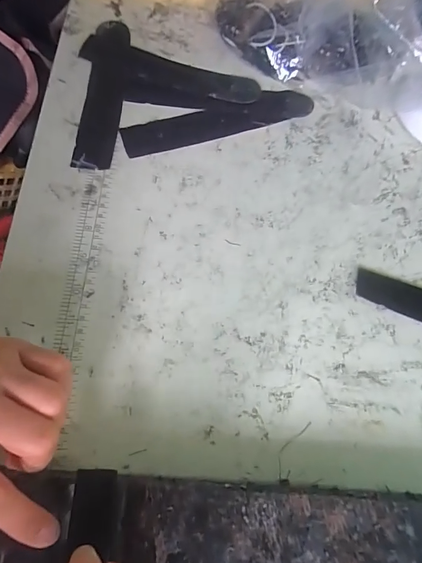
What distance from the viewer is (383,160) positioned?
0.346 m

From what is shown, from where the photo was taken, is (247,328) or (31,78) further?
(31,78)

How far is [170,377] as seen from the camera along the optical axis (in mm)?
268

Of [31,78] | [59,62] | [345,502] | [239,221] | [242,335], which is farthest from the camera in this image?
[31,78]

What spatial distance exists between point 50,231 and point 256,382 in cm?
20.9

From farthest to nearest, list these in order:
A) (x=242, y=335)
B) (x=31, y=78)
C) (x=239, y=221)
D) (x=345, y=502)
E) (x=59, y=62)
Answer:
(x=31, y=78)
(x=59, y=62)
(x=239, y=221)
(x=242, y=335)
(x=345, y=502)

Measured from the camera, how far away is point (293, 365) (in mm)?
277

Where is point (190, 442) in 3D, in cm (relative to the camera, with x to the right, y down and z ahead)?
(-1.4, 11.4, 25.4)

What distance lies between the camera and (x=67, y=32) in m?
0.386

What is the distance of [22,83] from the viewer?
2.094ft

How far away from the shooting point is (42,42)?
59.4 cm

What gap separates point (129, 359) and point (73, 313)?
57mm

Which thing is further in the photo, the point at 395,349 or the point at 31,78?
the point at 31,78

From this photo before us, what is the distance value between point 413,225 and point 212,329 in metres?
0.207

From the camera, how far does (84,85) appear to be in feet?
1.169

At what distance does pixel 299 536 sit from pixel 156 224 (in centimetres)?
24.6

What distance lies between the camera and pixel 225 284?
29.7cm

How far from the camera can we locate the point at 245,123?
13.81 inches

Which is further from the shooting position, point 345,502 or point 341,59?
point 341,59

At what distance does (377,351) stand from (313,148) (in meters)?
0.197

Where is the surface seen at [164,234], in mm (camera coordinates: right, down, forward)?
(-40, -40, 307)

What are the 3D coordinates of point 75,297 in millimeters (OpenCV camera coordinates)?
(-107, 12, 283)

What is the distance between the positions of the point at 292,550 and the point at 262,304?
0.162 metres
